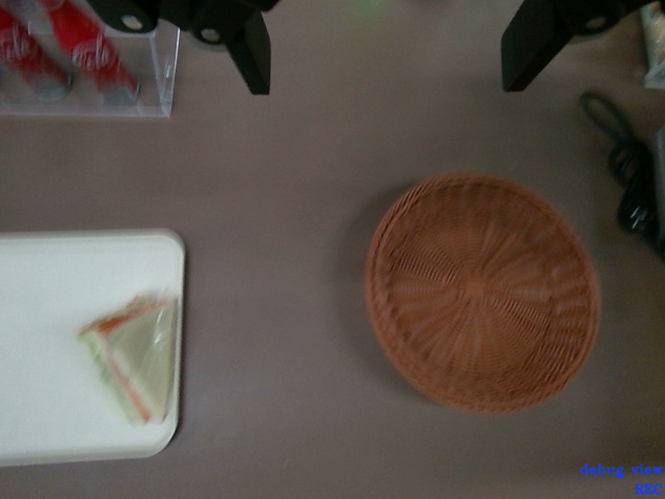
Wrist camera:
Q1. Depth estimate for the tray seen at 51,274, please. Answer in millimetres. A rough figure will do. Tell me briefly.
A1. I'd say 495 millimetres.

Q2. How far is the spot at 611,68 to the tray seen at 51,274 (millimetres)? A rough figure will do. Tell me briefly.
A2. Around 842 millimetres, point to point.

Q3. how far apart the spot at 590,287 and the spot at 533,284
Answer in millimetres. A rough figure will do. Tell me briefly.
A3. Approximately 63 millimetres.

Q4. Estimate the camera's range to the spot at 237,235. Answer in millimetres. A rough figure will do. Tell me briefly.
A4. I'd say 529 millimetres.

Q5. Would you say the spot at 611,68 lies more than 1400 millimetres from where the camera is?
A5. No

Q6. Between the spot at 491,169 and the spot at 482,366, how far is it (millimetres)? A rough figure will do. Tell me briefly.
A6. I'd say 268 millimetres.

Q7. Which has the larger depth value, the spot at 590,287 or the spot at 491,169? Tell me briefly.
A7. The spot at 491,169 is more distant.

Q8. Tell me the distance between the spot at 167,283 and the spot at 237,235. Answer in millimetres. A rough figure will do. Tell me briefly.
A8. I get 104 millimetres.

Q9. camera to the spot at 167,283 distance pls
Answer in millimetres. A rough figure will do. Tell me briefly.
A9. About 498 millimetres.

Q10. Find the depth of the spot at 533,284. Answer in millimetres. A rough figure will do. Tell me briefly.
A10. I'd say 522 millimetres.

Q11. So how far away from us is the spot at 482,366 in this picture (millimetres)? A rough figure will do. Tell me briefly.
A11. The depth is 494 millimetres.

